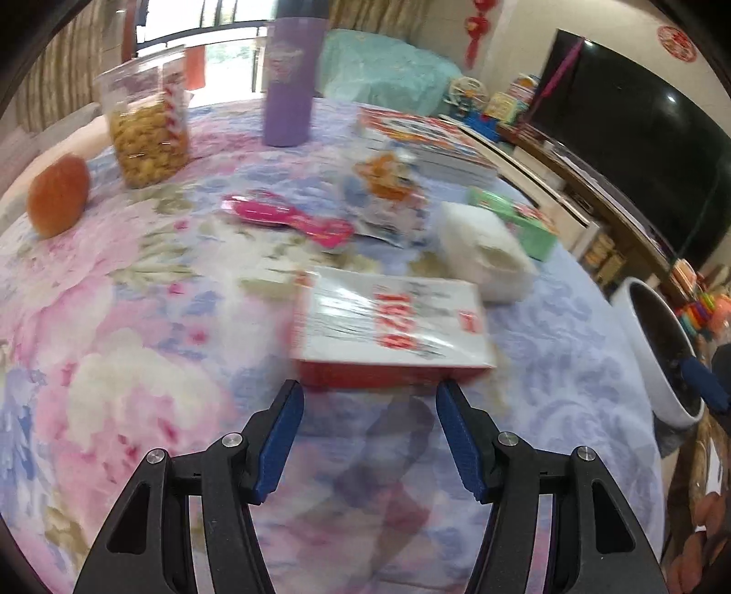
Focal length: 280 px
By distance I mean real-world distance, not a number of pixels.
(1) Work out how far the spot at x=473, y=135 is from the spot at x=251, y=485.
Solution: roughly 1685 millimetres
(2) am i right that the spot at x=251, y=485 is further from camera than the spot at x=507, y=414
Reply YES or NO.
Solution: NO
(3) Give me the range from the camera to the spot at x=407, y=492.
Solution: roughly 112 millimetres
